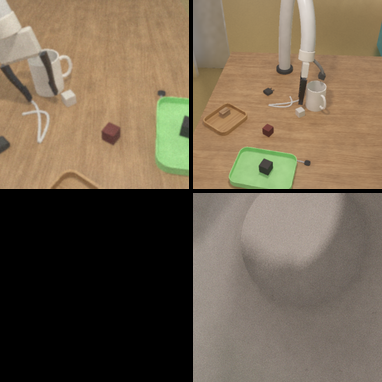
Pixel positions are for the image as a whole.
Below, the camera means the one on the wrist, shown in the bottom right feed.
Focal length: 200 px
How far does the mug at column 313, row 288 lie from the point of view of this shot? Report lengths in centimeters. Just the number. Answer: 13
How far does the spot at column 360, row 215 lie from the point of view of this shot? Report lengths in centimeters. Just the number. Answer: 12
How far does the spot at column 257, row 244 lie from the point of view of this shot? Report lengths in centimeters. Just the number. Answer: 12
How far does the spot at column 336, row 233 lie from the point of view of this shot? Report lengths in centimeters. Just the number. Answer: 12
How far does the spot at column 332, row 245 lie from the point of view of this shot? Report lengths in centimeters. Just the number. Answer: 13
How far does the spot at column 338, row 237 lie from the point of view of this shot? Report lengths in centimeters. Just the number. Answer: 13
